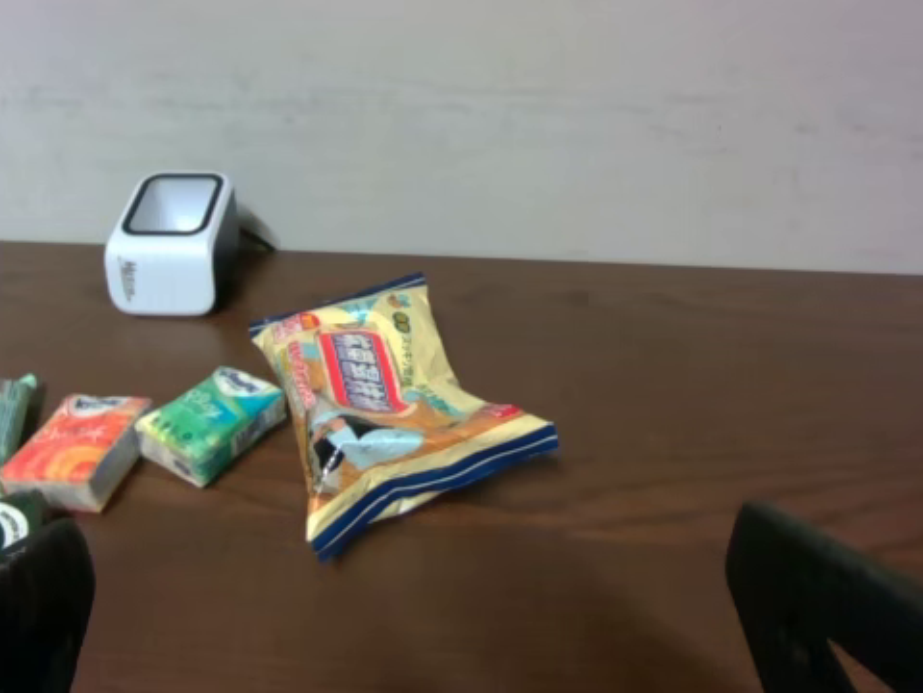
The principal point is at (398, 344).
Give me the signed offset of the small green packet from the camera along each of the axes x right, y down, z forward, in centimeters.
(-9.6, 4.4, 34.2)
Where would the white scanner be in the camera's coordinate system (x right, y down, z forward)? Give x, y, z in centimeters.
(-17.3, -7.6, 48.3)
